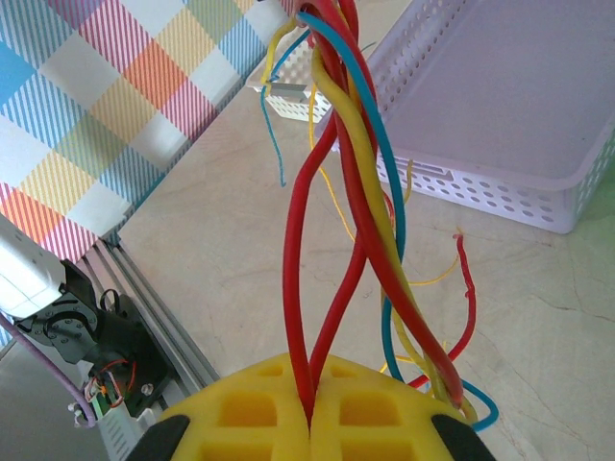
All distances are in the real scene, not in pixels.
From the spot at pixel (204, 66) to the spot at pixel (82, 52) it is 216 millimetres.
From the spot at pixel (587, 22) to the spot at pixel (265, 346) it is 483 millimetres.
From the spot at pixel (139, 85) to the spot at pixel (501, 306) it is 680 millimetres.
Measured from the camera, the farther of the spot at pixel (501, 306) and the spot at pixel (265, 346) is the spot at pixel (265, 346).
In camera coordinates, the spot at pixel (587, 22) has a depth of 397 millimetres.
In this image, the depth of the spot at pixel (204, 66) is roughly 746 millimetres.
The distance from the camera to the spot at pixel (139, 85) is 684 millimetres.
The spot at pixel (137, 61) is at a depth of 668 millimetres.
